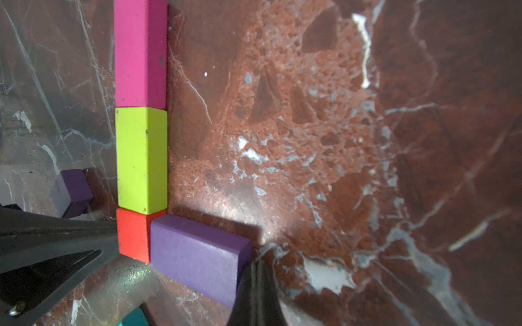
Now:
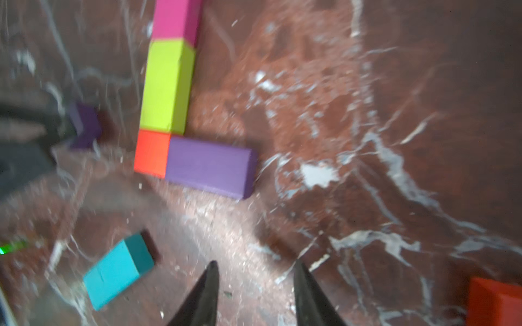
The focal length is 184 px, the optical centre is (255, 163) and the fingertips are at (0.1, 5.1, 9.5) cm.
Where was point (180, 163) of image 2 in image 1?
[164, 254]
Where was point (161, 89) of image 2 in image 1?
[132, 165]
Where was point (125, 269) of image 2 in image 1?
out of view
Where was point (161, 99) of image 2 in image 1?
[134, 176]
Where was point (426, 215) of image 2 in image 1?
out of view
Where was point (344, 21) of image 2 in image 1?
[347, 66]
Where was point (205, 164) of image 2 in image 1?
[188, 259]
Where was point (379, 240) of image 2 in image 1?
out of view
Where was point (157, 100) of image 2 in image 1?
[130, 177]
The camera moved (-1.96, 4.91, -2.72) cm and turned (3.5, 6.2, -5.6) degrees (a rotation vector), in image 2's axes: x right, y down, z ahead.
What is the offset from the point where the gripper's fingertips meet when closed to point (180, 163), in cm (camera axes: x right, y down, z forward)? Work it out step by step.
Same point in image 1: (164, 254)
Lens distortion: small
With the camera's turn undone = (164, 254) rotated by (-3.5, -6.2, 5.6) degrees = (124, 264)
Parallax in y = 264 - 163 = 101 px
Pixels from centre = 264 - 163 = 101 px
Depth = (focal length * move down - pixels from centre * move ahead) / parallax = (184 * 4.91 - 101 * (-2.72)) / 101 = (903.44 - (-274.72)) / 101 = 1178.16 / 101 = 11.7 cm
Right of the camera = (x - centre x) * depth / focal length = (180 - 255) * 11.7 / 184 = -4.8 cm
Down from the camera = (y - centre y) * depth / focal length = (163 - 163) * 11.7 / 184 = 0.0 cm
Offset = (right, down, depth) - fingertips = (-4.8, 0.0, 11.7) - (0.1, 5.1, 9.5) = (-4.9, -5.1, 2.2) cm
Would closing now pinch that exact spot? no
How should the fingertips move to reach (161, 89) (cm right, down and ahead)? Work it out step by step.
Same point in image 1: (132, 165)
Lens distortion: small
With the camera's turn undone = (132, 165) rotated by (-3.5, -6.2, 5.6) degrees = (101, 163)
Parallax in y = 163 - 89 = 74 px
Pixels from centre = 163 - 163 = 0 px
Depth = (focal length * move down - pixels from centre * move ahead) / parallax = (184 * 4.91 - 0 * (-2.72)) / 74 = (903.44 - 0) / 74 = 903.44 / 74 = 12.2 cm
Right of the camera ~ -6.2 cm
Down from the camera ~ -4.6 cm
Offset = (right, down, depth) - fingertips = (-6.2, -4.6, 12.2) - (0.1, 5.1, 9.5) = (-6.3, -9.7, 2.7) cm
Would closing now pinch that exact spot? no
